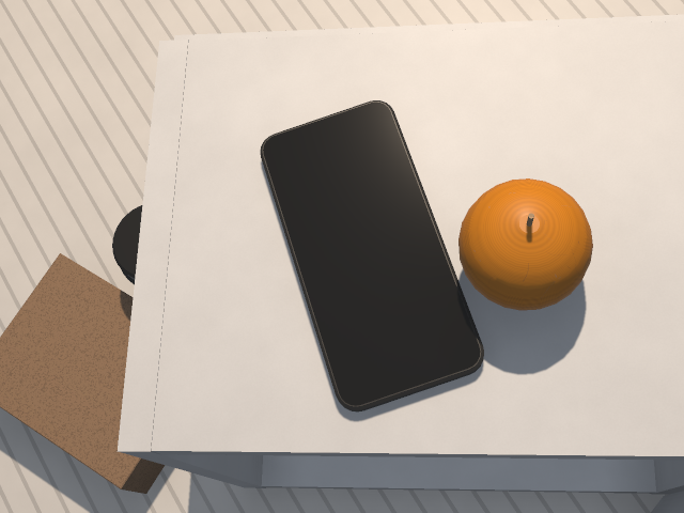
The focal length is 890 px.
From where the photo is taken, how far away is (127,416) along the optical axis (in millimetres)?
441

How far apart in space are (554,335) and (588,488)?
272mm

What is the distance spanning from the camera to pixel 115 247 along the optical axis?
65.6 centimetres

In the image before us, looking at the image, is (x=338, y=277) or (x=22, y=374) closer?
(x=338, y=277)

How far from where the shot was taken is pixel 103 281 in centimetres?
70.5

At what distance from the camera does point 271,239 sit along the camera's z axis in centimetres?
46.2

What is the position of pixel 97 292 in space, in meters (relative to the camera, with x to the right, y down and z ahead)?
(-0.193, 0.028, 0.702)

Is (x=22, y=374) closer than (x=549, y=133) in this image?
No

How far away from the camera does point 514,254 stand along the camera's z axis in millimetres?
387

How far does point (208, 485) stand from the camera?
70.3 centimetres

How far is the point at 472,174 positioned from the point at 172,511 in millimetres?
397

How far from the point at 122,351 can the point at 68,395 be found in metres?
0.05

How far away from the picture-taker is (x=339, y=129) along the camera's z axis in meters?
0.47

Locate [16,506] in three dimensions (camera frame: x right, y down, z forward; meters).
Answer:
(-0.262, 0.201, 0.717)

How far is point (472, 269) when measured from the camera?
1.322 feet

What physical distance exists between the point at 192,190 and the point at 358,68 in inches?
4.43

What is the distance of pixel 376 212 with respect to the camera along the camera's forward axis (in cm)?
45.1

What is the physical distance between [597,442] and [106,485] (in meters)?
0.44

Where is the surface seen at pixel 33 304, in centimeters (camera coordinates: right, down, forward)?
(-24.4, 3.8, 70.6)

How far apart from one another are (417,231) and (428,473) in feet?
0.94
